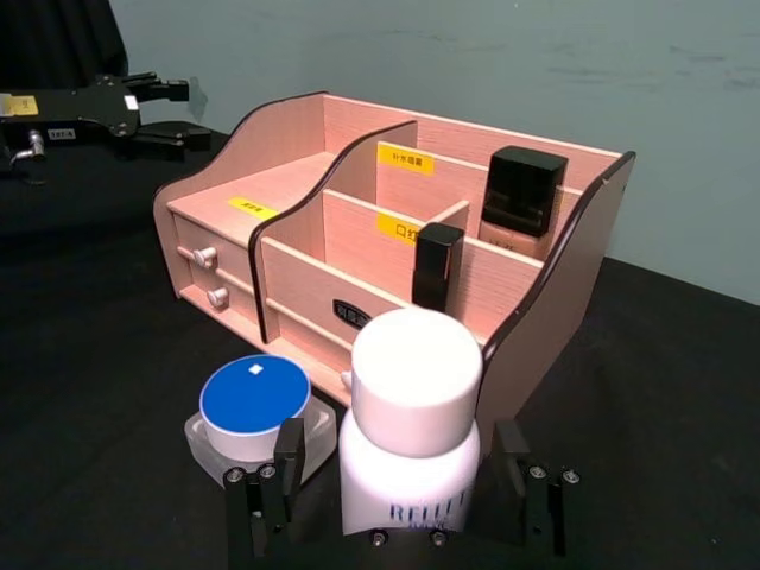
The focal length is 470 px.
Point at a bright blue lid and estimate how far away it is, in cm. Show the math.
Pixel: (259, 391)
Endpoints: (201, 394), (309, 394)
Size in pixels = 309 − 201 = 108 px
Physical size ≈ 5.2 cm
Distance from the camera = focal length × physical size ÷ size in pixels = 470 × 5.2 ÷ 108 = 22.6 cm
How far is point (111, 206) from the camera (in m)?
0.542
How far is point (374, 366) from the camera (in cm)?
12.0
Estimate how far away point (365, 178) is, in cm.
34.9
